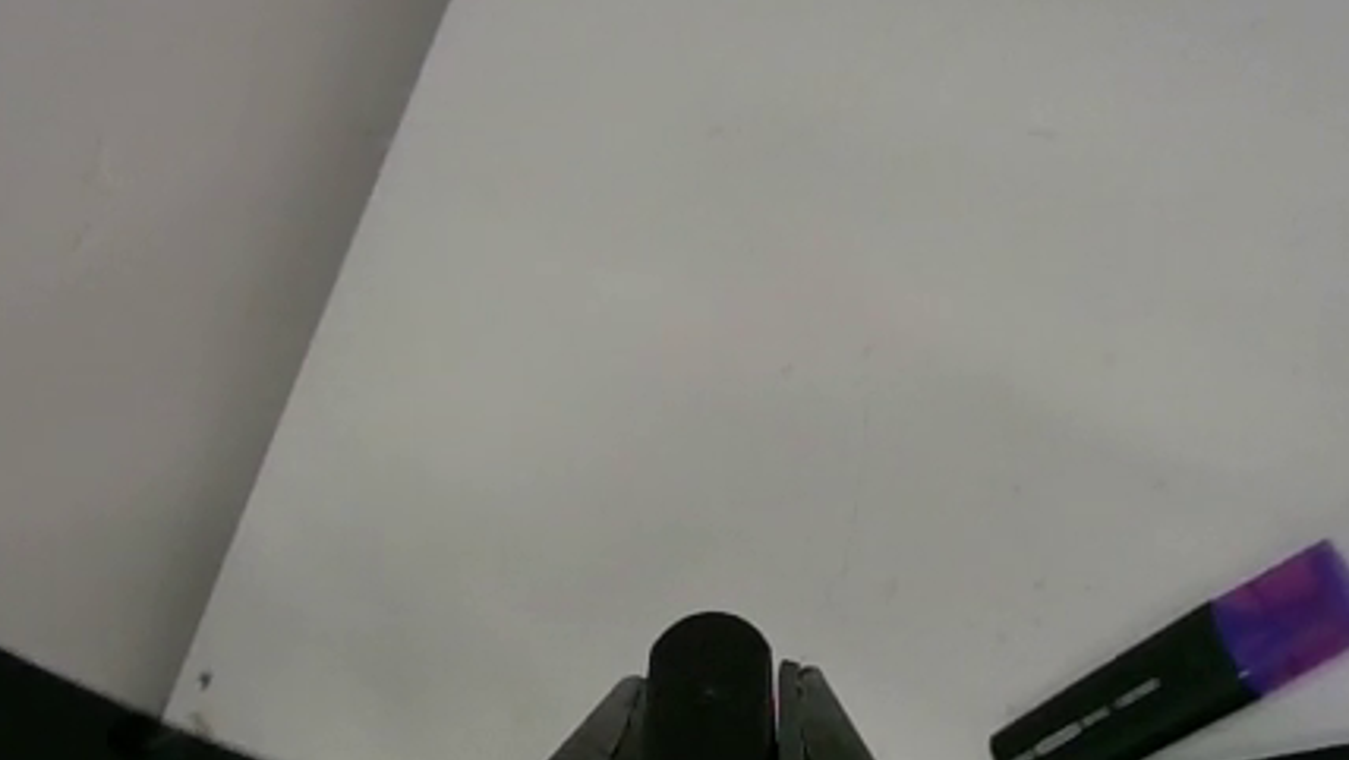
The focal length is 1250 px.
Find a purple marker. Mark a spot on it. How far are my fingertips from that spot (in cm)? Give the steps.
Where the fingertips would meet: at (725, 697), depth ≈ 14.9 cm
Purple marker: at (1306, 613), depth ≈ 29.1 cm
Ahead = object depth - fingertip depth = 29.1 - 14.9 = 14.2 cm
Right of the fingertips ≈ 13.1 cm
Down from the fingertips ≈ -0.1 cm
Total distance = sqrt(ahead^2 + right^2 + down^2) = sqrt(14.2^2 + 13.1^2 + (-0.1)^2) = 19.3 cm
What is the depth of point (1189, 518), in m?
0.33
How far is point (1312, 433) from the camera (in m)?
0.31
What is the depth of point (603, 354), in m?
0.51
